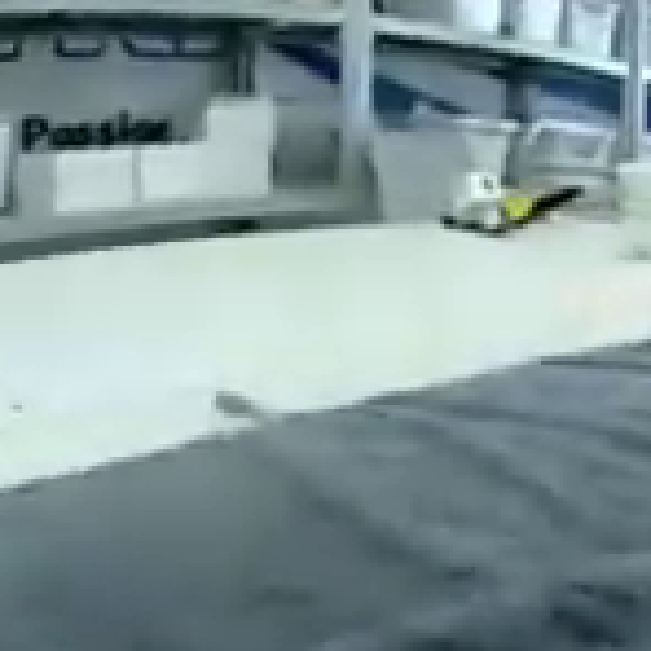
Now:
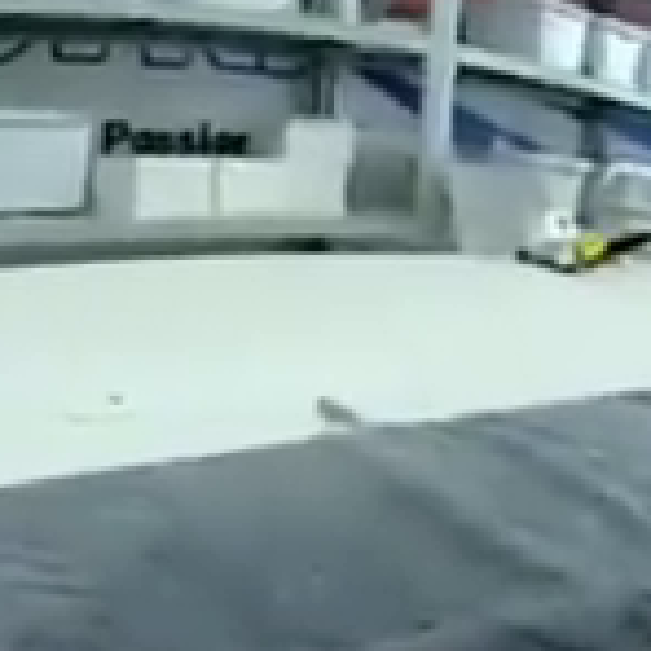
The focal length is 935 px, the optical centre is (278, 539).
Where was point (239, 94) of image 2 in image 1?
[157, 80]
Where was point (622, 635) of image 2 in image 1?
[546, 634]
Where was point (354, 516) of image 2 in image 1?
[253, 519]
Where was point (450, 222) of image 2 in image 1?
[376, 191]
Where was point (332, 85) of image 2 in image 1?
[250, 63]
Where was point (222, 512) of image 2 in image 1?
[111, 526]
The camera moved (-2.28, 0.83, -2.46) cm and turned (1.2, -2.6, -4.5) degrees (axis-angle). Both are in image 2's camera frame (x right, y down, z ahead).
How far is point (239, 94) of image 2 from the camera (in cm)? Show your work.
Same point in image 1: (157, 80)
Lens distortion: too large to triangulate
Estimated depth: about 287.9 cm
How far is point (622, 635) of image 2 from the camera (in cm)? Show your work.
Same point in image 1: (546, 634)
Lens distortion: too large to triangulate
Estimated depth: about 28.4 cm
